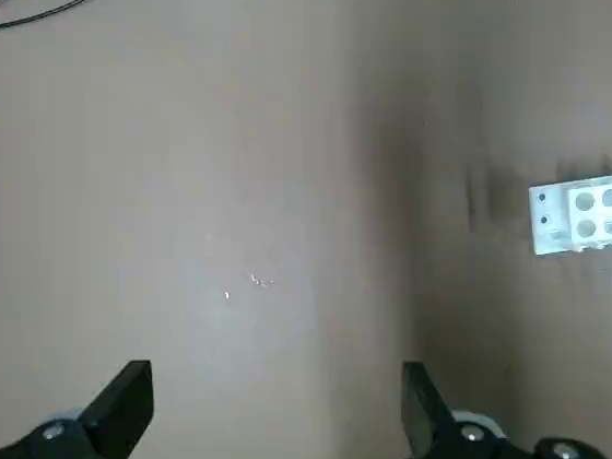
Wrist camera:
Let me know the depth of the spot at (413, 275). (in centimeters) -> 63.1 cm
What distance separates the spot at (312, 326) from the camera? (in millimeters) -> 640 mm
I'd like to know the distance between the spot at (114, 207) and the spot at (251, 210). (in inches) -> 8.0 in
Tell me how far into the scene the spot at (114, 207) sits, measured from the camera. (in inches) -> 24.3 in
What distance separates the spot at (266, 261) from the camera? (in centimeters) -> 62.8 cm
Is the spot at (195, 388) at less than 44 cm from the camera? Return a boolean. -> false
